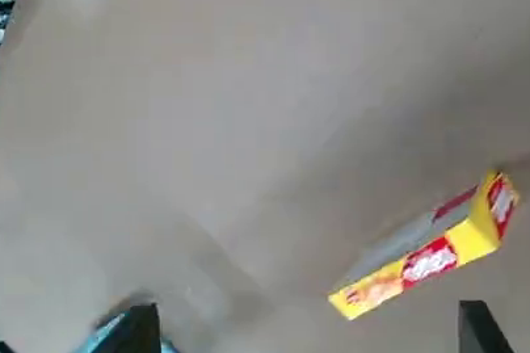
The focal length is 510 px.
Q: So is the box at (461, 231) left of the fingers, or right of them? Reply in plain English.
A: Right, no doubt.
Q: Measured only along the gripper's pointing direction, how far away from the fingertips is the box? Reply in plain English.
A: Still 26.1 cm.
